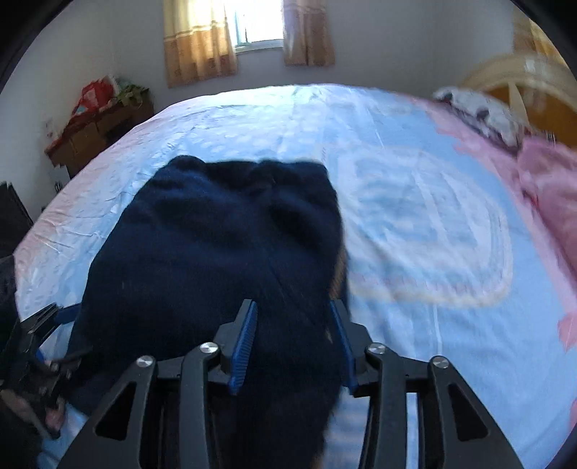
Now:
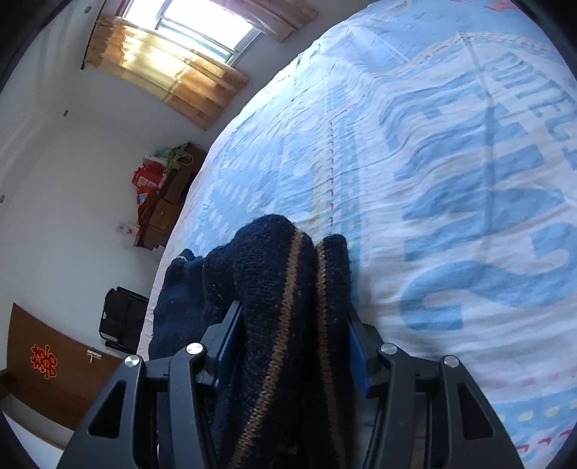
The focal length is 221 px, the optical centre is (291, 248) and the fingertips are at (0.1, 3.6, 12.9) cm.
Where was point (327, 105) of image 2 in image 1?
[322, 138]
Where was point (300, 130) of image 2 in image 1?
[298, 140]
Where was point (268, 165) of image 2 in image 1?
[266, 145]
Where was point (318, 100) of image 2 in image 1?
[316, 132]
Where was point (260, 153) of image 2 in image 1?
[255, 136]
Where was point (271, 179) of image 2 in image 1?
[271, 155]
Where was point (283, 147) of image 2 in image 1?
[281, 142]
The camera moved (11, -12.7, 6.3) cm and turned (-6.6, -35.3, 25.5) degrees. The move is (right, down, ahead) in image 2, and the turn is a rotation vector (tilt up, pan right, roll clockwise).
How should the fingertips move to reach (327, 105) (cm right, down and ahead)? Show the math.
In image 1: (322, 138)
Lens distortion: too large to triangulate
Estimated depth ≈ 20.3 cm
Right of the camera ≈ 3.9 cm
Down from the camera ≈ -15.5 cm
Offset = (right, down, depth) - fingertips = (3.9, -15.5, 20.3) - (0.1, 3.6, 12.9) = (3.8, -19.1, 7.4) cm
Would closing now pinch that exact spot? no
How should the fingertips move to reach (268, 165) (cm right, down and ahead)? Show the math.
In image 1: (266, 145)
Lens distortion: small
Without the rotation = (266, 145) rotated by (6.6, 35.3, -25.5) degrees = (352, 96)
Disparity in x = 352 - 268 = 84 px
Pixels from centre = 352 - 291 = 61 px
Depth = (focal length × move right - pixels from centre × move ahead) / disparity = (221 × 11 - 61 × 6.3) / 84 = (2431 - 384.3) / 84 = 2046.7 / 84 = 24.4 cm
Right of the camera ≈ -2.7 cm
Down from the camera ≈ -9.7 cm
Offset = (right, down, depth) - fingertips = (-2.7, -9.7, 24.4) - (0.1, 3.6, 12.9) = (-2.8, -13.3, 11.5) cm
Would closing now pinch that exact spot? no
